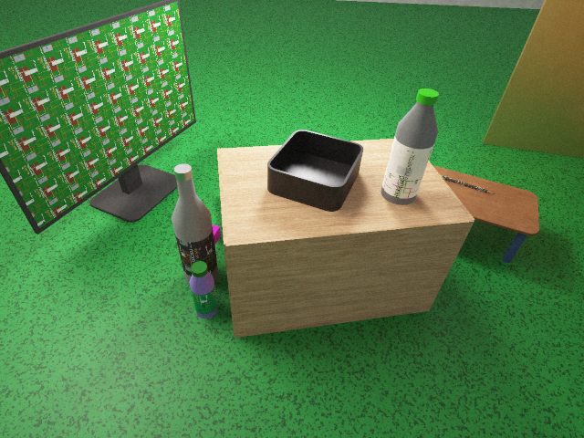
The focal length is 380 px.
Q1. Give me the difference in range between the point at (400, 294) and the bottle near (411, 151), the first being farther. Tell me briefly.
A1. Around 0.165m, I think.

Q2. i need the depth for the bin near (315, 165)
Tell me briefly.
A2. Approximately 0.752m.

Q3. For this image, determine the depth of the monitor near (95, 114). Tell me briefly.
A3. Close to 0.869m.

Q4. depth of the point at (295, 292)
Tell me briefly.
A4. 0.700m from the camera.

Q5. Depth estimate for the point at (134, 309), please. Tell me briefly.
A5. About 0.806m from the camera.

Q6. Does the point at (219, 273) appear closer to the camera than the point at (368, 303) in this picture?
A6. no

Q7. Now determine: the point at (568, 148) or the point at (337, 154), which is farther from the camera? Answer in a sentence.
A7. The point at (568, 148) is the more distant one.

